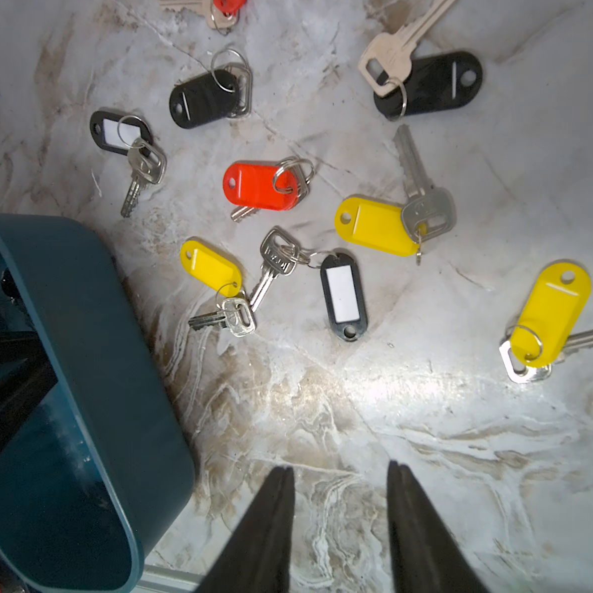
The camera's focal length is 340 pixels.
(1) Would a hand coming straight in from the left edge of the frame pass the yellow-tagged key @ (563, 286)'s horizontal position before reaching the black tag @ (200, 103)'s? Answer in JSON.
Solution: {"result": "no"}
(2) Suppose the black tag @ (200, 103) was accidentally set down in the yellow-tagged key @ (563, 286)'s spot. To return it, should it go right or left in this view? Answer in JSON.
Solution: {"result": "left"}
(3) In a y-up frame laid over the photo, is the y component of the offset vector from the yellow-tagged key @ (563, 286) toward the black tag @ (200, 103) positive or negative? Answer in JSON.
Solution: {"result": "positive"}
